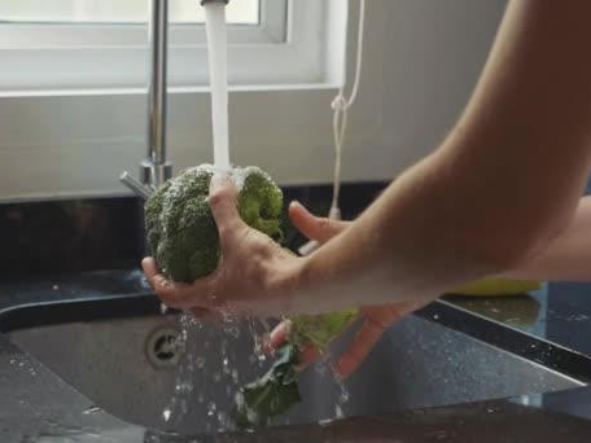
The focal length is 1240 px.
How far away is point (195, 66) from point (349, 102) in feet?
0.76

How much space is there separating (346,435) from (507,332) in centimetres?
48

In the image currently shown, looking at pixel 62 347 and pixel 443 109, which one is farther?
pixel 443 109

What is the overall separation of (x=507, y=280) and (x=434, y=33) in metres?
0.42

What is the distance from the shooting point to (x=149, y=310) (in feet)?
5.31

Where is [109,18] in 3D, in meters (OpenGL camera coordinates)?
(-0.28, 0.30, -1.83)

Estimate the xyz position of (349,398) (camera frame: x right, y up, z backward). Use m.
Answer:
(0.07, -0.23, -1.59)

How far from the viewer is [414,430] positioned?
1.13 meters

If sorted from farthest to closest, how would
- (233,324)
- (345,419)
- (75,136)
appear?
(75,136) → (233,324) → (345,419)

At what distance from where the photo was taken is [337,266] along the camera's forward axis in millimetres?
863

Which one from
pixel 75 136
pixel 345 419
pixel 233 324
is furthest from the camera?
pixel 75 136

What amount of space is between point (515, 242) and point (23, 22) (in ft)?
3.82

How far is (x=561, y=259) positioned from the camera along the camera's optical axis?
1209 mm

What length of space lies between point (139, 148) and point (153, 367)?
32 centimetres

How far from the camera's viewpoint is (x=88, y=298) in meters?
1.57

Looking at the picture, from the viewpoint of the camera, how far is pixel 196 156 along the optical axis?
1.76 m

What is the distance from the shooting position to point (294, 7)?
6.14ft

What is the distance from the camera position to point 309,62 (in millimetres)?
1885

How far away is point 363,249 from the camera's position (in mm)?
831

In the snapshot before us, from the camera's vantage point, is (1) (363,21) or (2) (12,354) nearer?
(2) (12,354)

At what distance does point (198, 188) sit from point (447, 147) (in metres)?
0.45

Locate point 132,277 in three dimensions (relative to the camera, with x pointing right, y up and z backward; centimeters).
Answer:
(-22, -8, -168)

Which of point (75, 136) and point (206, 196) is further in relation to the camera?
point (75, 136)
